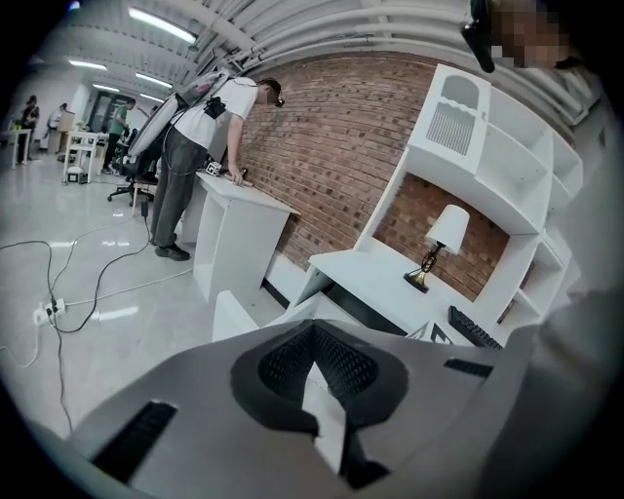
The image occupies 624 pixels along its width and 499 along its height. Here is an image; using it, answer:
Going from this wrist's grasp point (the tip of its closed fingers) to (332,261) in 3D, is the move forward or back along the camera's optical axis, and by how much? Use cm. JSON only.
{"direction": "forward", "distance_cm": 25.1}

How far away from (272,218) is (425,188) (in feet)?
3.10

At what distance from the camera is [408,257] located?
76.5 centimetres

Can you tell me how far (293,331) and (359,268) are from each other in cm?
36.1

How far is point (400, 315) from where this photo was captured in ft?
0.81

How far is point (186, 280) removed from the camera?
897 millimetres

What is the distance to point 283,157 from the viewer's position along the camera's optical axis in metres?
1.17

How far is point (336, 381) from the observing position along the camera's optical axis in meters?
0.08

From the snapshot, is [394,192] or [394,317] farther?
[394,192]

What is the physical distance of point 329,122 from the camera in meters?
0.94

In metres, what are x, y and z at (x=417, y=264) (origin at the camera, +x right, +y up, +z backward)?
(0.606, -0.087, -0.737)

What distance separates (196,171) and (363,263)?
3.898 feet

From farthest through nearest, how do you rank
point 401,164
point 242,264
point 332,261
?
point 242,264 > point 401,164 > point 332,261

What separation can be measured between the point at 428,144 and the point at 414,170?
210 millimetres

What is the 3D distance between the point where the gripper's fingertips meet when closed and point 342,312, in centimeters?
30.5

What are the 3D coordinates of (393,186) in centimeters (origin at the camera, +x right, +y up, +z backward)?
(36.5, 28.2, -58.3)

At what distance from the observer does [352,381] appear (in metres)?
0.07

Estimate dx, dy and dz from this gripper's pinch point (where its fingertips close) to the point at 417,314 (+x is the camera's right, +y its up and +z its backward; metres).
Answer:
(0.250, -0.105, -0.187)

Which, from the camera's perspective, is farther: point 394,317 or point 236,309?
point 394,317

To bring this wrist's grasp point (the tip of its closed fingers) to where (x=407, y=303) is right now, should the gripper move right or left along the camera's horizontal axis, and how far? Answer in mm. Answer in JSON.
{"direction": "right", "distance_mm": 240}

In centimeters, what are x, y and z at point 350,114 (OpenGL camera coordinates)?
(28.8, 101.0, -85.3)

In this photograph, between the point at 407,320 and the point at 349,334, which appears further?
the point at 407,320

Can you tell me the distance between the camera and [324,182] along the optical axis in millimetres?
1003

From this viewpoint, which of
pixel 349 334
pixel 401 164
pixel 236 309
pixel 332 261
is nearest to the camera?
pixel 349 334

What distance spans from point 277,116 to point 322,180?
0.99 metres

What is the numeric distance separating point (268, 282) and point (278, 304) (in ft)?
0.74

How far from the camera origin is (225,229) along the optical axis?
69.5 centimetres
